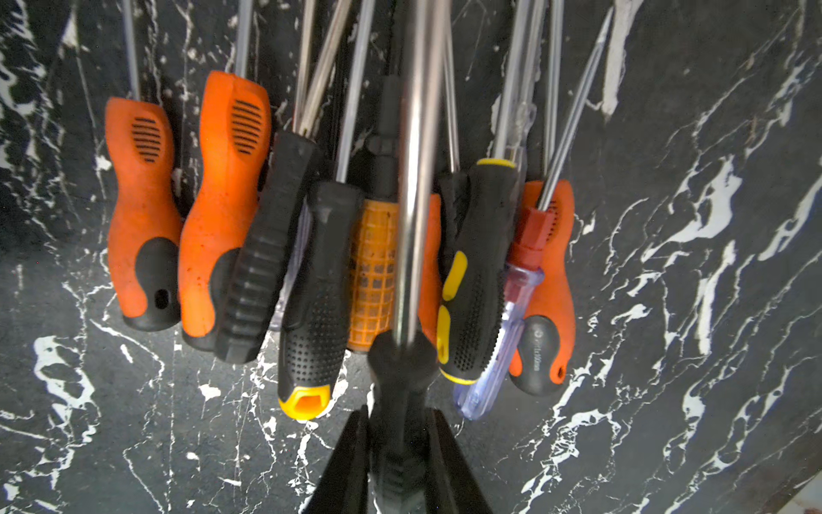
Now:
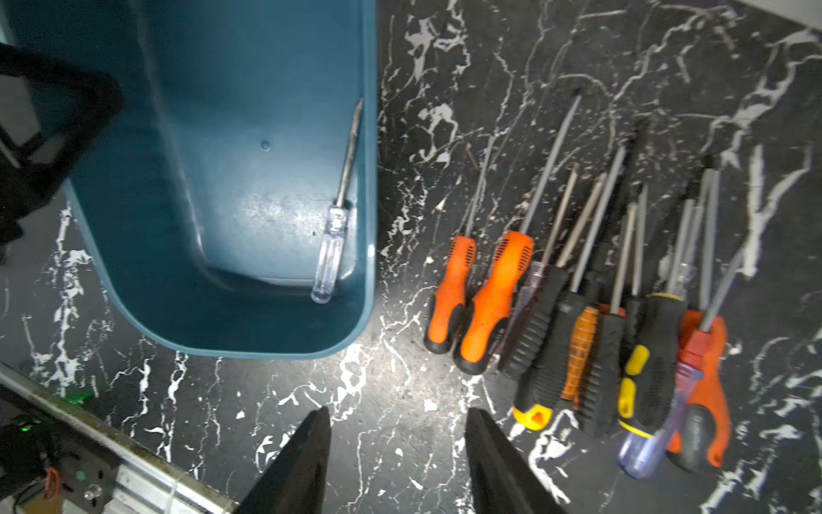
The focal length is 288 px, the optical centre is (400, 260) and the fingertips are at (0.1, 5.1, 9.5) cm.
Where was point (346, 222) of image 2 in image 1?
out of view
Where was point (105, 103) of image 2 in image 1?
out of view
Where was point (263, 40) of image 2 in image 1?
out of view
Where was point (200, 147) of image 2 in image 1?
out of view
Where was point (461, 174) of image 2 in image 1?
out of view
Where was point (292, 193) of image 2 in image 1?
out of view
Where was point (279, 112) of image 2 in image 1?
out of view
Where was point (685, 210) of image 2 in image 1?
[519, 2]
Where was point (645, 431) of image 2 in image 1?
[466, 378]
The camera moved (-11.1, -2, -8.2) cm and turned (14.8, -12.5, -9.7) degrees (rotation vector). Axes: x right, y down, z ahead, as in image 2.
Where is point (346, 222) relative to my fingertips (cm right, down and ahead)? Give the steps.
Match in image 1: out of view, so can't triangulate
Depth by eye ≈ 22.3 cm
Right of the camera ≈ -4.1 cm
Down from the camera ≈ -2.7 cm
Offset = (right, down, depth) − fingertips = (-4.1, -2.7, 22.3) − (0.1, 5.1, 9.5) = (-4.2, -7.8, 12.8) cm
If I closed now, would that point be between the fingertips? no
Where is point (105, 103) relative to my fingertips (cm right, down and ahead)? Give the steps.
Match in image 1: out of view, so can't triangulate
Depth by eye ≈ 14.6 cm
Right of the camera ≈ -15.0 cm
Down from the camera ≈ -7.5 cm
Offset = (right, down, depth) − fingertips = (-15.0, -7.5, 14.6) − (0.1, 5.1, 9.5) = (-15.1, -12.6, 5.1) cm
If I closed now, would that point be between the fingertips? no
